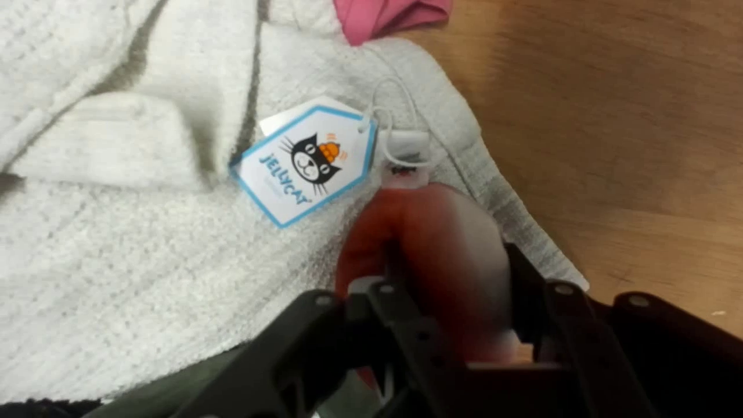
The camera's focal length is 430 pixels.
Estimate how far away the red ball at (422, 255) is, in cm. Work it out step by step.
Physical size ~ 6.0 cm
Edges: (355, 220), (511, 301)
Size in pixels = sqrt((511 - 355)**2 + (301 - 220)**2) = 176 px
Depth = focal length * physical size / size in pixels = 430 * 6.0 / 176 = 14.7 cm
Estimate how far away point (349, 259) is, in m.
0.156
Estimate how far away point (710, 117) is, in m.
0.184
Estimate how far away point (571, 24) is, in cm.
17.5
